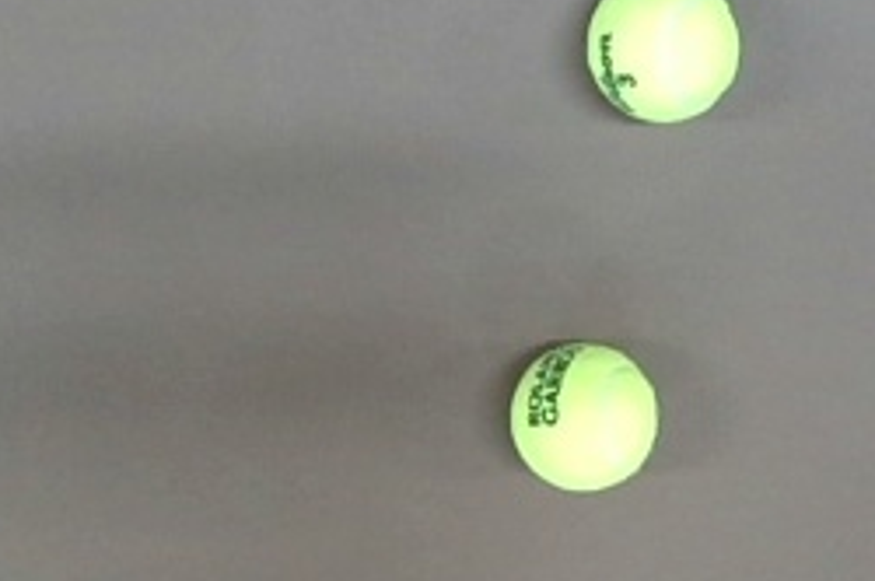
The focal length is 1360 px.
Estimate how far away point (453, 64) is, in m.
0.635
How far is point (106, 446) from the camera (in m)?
0.663
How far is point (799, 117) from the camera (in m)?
0.641
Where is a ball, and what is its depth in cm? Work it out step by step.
Location: (663, 29)
Endpoints: (589, 45), (740, 45)
Size in the image = 740 - 589 = 151 px
Actual size ≈ 6.5 cm
Distance = focal length * actual size / size in the image = 1360 * 6.5 / 151 = 58.5 cm
